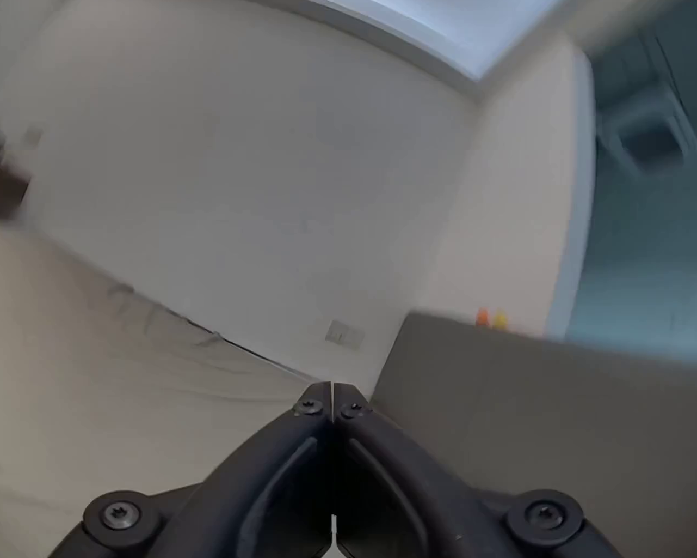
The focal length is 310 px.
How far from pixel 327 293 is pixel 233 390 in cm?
67.8

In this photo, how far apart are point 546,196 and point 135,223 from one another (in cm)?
175.7

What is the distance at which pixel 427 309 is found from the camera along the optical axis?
56.01 inches

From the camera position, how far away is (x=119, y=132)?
1207 millimetres

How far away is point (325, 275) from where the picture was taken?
58.07 inches

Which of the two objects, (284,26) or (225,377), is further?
(284,26)

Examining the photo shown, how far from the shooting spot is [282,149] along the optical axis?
1.434 meters

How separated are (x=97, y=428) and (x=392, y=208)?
149.3cm

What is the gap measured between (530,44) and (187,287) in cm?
222.5

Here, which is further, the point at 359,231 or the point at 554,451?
the point at 359,231

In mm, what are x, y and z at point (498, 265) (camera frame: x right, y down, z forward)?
(558, -45, 1070)

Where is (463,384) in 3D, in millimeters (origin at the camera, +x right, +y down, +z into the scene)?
(355, 330, 886)

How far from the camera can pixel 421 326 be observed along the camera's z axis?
53.24 inches

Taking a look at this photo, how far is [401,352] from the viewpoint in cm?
141.9

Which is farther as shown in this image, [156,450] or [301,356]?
[301,356]

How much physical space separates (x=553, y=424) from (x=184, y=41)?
2328 mm

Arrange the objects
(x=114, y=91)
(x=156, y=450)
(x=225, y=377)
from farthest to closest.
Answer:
1. (x=114, y=91)
2. (x=225, y=377)
3. (x=156, y=450)

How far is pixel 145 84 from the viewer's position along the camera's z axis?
1.235m

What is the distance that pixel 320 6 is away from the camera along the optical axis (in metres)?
1.344

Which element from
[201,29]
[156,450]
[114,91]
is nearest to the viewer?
[156,450]

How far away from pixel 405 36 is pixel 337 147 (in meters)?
0.846

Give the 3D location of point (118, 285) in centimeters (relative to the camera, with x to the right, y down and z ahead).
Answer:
(-110.1, 5.2, 122.1)

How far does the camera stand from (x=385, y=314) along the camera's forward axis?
1.543m
